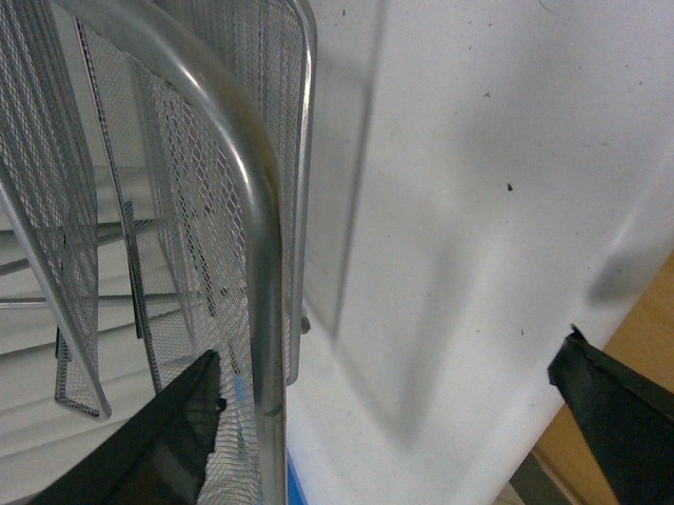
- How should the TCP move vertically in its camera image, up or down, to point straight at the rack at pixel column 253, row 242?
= up
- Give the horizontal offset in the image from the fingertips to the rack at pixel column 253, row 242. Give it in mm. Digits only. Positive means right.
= -23
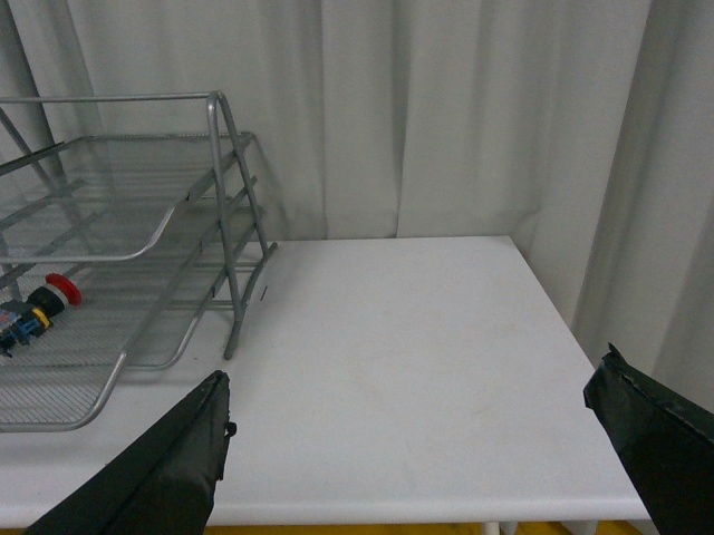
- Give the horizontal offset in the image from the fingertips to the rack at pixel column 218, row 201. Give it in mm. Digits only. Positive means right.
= -158
